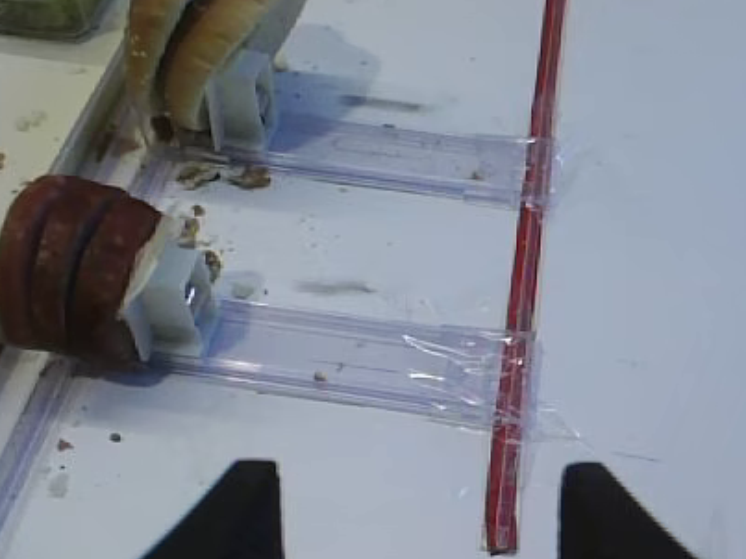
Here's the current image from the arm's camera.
**Please report the distance between the lens and the patties at (73, 269).**
The camera is 29.3 centimeters from the patties at (73, 269).

**For the patties at (73, 269), what's the left/right correction for the gripper?**
Around 11.1 centimeters left.

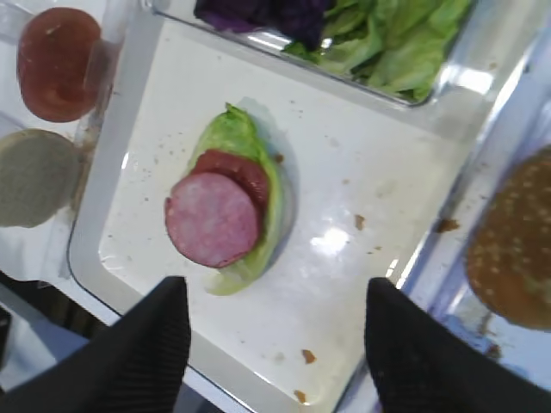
**Please report the distance between the lens and the patty at (213, 219).**
The camera is 27.1 centimeters from the patty at (213, 219).

**For the patty at (213, 219), what's the left/right correction for the gripper?**
Around 4.0 centimeters left.

